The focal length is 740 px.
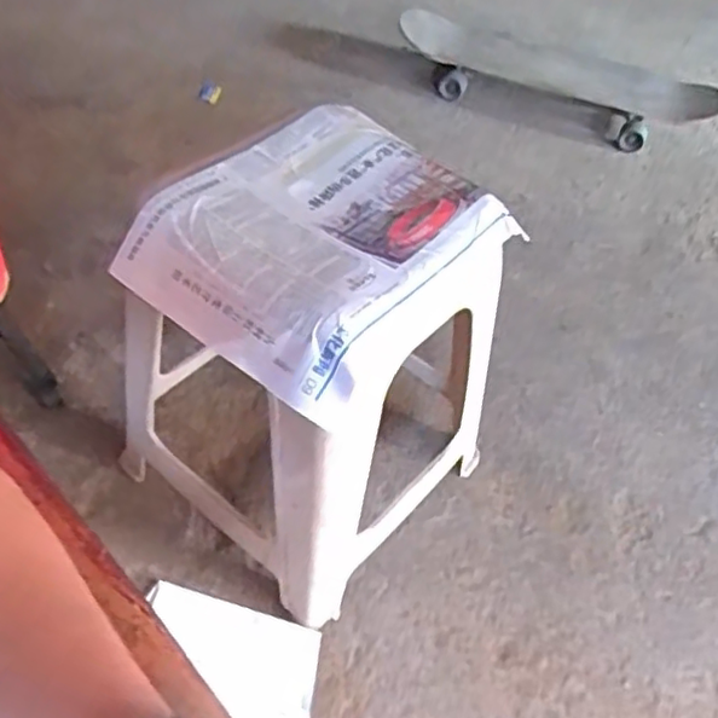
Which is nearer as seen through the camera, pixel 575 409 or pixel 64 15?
pixel 575 409

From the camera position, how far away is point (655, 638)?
0.92 metres

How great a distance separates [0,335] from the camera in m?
1.07

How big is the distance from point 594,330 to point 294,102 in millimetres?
843

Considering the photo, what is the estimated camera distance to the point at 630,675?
0.89 metres

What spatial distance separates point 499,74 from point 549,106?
5.37 inches

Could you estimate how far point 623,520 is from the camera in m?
1.04

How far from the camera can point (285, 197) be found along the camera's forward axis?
72.8 cm

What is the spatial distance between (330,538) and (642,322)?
2.480 feet

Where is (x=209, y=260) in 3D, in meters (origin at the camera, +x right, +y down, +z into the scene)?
(-0.132, -0.087, 0.652)

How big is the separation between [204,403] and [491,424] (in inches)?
17.21

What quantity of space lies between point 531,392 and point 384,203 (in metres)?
0.56

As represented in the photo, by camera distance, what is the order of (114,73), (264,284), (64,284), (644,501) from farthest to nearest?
(114,73)
(64,284)
(644,501)
(264,284)

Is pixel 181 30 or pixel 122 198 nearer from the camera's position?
pixel 122 198

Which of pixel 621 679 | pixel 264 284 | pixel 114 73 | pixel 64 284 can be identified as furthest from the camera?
pixel 114 73

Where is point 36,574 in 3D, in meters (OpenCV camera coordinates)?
(-0.129, 0.087, 0.297)

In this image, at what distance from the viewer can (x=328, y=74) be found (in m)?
1.76

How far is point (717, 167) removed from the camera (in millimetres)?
1584

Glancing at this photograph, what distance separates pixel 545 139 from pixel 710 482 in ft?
2.95

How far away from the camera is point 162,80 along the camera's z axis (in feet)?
5.67

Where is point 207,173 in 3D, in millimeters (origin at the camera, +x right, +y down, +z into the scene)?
(-148, -181, 720)

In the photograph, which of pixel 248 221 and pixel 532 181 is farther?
pixel 532 181

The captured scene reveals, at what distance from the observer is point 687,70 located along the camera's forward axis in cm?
182.3
